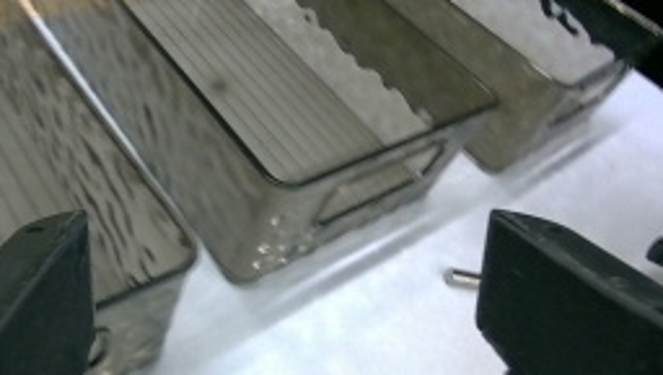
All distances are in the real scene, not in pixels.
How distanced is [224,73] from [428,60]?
0.129 metres

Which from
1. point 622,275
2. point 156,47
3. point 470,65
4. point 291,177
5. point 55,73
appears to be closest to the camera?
point 622,275

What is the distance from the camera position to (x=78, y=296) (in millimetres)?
85

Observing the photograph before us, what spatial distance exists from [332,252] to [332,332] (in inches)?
1.86

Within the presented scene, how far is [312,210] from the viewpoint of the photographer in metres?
0.243

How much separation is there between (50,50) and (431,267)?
22.2 centimetres

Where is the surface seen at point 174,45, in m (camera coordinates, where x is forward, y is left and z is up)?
(0.367, 0.105, 0.096)

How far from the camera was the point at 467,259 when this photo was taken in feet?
1.093

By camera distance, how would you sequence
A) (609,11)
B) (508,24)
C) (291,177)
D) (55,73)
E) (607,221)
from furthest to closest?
1. (508,24)
2. (609,11)
3. (607,221)
4. (291,177)
5. (55,73)

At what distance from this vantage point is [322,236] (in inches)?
11.11

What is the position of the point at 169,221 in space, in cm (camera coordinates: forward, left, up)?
(18.8, 5.6, -1.2)

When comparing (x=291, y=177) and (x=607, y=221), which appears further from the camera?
(x=607, y=221)

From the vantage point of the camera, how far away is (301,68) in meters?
0.396

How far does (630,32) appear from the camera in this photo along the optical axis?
44.7 centimetres

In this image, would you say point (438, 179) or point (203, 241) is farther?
point (438, 179)

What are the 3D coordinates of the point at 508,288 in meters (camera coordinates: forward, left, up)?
(0.097, -0.029, -0.017)

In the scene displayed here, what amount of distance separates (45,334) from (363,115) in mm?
318

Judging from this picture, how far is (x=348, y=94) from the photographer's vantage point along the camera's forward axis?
38.1cm

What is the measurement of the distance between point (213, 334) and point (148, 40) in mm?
137

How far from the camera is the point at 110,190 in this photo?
22.0 centimetres

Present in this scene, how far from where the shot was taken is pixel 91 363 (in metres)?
0.184

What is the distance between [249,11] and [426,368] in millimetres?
285
